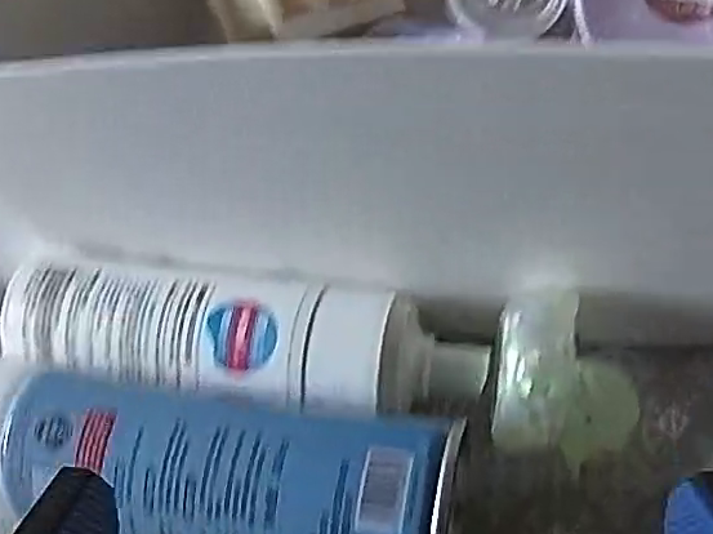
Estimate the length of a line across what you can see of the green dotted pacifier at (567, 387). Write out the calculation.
Physical span ≈ 4.7 cm
Opposite edges: (561, 458), (577, 294)
Apparent span = sqrt((577 - 561)^2 + (458 - 294)^2) = 165 px
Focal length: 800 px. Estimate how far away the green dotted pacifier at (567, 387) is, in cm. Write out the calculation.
Depth = focal length * physical span / apparent span = 800 * 4.7 / 165 = 22.8 cm
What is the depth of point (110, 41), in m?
0.343
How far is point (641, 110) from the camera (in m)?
0.181
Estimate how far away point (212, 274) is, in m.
0.247
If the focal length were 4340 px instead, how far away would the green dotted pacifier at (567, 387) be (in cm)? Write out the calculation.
Depth = focal length * physical span / apparent span = 4340 * 4.7 / 165 = 123.6 cm
